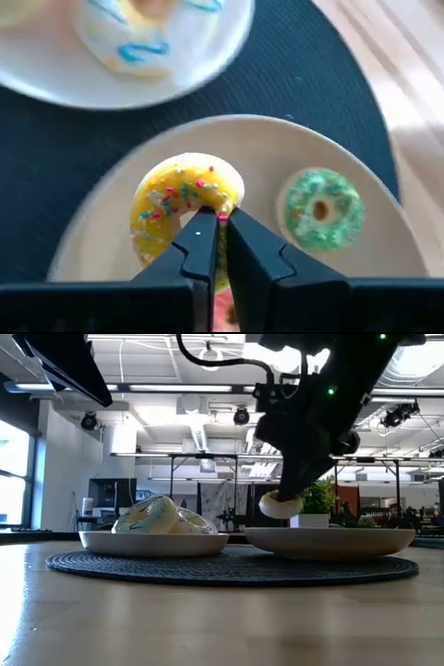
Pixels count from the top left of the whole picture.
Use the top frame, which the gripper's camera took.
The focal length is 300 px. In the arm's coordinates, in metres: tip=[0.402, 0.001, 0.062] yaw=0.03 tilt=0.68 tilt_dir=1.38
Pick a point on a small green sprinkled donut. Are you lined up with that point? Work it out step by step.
Small green sprinkled donut: pixel (320, 208)
Where the gripper would land if lowered vertically: (191, 233)
Offset right in the image ≈ 0.073 m
Offset up in the image ≈ 0.013 m
Image right, in the arm's axes = (cos(yaw), sin(yaw)) = (cos(0.03), sin(0.03)) = (1.000, 0.030)
Image up, in the arm's axes = (-sin(yaw), cos(yaw)) = (-0.030, 1.000)
Move = offset right · image right + offset up · image up = 0.073 · (1.000, 0.030) + 0.013 · (-0.030, 1.000) = (0.073, 0.015) m
New position = tip + move = (0.402, 0.001) + (0.073, 0.015) = (0.475, 0.016) m
Distance to move = √(0.073² + 0.015²) = 0.075 m
Lined up (within 0.02 m)? 0.075 ≥ 0.02, so no
